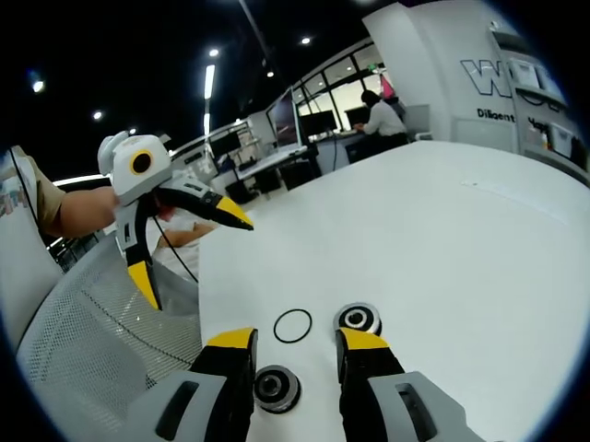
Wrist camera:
Could you tell me how far apart pixel 363,84 and pixel 366,102 really are (inches)? -> 59.8 in.
Relative to the camera, is pixel 147,278 nearer than pixel 404,232? Return a boolean. -> True
Determine whether pixel 384,94 or pixel 427,298 is closer to the camera. -> Pixel 427,298.
Please give distance of pixel 241,315 from pixel 427,298. Answer in inches. -> 8.5 in.
Can you see whether pixel 241,315 or pixel 363,84 is farther from the camera? -> Pixel 363,84.
